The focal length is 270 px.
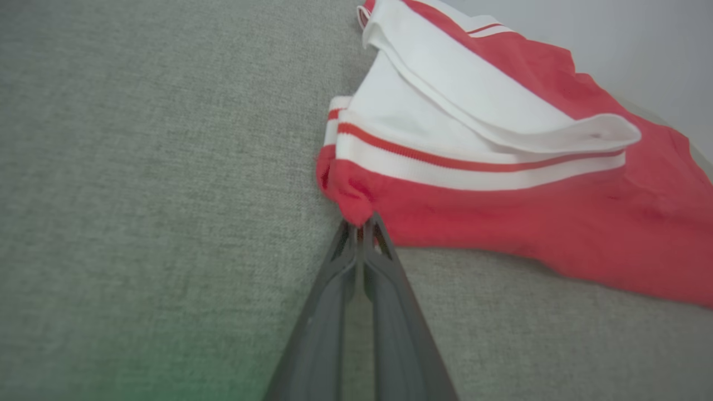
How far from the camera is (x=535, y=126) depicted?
0.416 feet

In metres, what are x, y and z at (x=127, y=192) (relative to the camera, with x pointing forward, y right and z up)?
(0.089, -0.078, 0.007)

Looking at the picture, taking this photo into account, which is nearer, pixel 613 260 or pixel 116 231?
pixel 116 231

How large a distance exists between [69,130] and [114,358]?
0.083m

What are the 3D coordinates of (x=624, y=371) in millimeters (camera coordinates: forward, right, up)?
(122, 129, -77)

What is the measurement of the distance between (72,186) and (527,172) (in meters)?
0.178

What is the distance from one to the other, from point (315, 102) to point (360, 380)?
125 millimetres

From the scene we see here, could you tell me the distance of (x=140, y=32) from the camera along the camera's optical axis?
0.126 metres

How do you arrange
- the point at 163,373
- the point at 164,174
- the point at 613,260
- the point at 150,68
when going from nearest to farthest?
the point at 163,373 → the point at 164,174 → the point at 150,68 → the point at 613,260

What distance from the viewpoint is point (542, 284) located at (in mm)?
130

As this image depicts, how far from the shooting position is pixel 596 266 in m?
0.137

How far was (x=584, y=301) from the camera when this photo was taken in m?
0.134

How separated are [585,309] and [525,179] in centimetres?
7.5

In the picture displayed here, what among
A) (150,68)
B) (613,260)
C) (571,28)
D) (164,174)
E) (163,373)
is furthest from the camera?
(571,28)

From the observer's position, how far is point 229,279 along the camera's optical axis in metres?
0.088

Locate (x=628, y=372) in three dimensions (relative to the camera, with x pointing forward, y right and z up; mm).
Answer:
(123, 132, -78)

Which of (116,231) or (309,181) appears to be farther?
(309,181)

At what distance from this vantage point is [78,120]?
9.5 cm

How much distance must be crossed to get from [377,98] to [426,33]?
0.051 meters

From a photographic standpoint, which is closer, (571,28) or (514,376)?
(514,376)

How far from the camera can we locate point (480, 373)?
0.101 m

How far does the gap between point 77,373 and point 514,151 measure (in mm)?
173

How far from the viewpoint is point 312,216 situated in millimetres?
107
